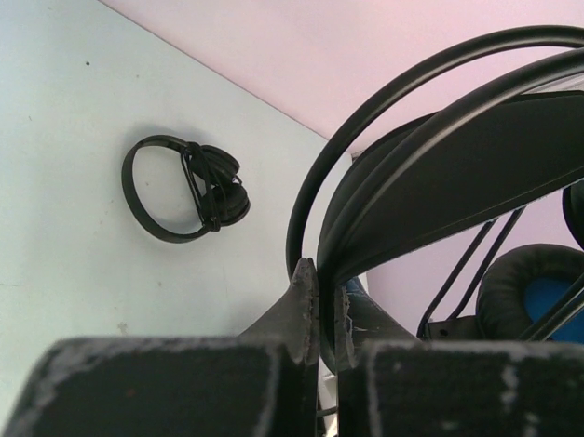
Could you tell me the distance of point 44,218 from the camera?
454mm

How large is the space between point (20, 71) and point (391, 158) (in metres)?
0.508

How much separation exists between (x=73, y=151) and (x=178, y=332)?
0.256 metres

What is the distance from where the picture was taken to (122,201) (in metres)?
0.528

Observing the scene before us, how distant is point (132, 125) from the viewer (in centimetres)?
56.6

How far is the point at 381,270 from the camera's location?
3.237 feet

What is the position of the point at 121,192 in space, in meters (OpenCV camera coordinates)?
(-0.212, -0.034, 0.529)

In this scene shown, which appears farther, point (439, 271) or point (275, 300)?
point (439, 271)

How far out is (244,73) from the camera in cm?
73.7

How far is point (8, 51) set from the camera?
1.539ft

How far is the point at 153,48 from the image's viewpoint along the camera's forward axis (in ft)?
2.052

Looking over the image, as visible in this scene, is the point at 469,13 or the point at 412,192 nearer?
the point at 412,192

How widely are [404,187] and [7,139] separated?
1.537 ft

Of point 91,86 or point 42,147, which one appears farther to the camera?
point 91,86

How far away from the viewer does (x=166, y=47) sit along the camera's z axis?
646 millimetres

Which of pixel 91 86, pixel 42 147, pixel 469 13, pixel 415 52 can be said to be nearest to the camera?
pixel 42 147

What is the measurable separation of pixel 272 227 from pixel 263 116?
8.90 inches

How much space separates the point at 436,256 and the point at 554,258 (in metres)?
0.723

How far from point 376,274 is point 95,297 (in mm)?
680

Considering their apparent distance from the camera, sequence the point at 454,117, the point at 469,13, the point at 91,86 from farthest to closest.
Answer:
the point at 469,13 → the point at 91,86 → the point at 454,117

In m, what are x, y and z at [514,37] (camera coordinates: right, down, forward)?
(0.069, -0.057, 0.117)

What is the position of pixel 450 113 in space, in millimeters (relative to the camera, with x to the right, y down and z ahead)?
(45, -30, 109)

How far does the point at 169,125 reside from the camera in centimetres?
61.4
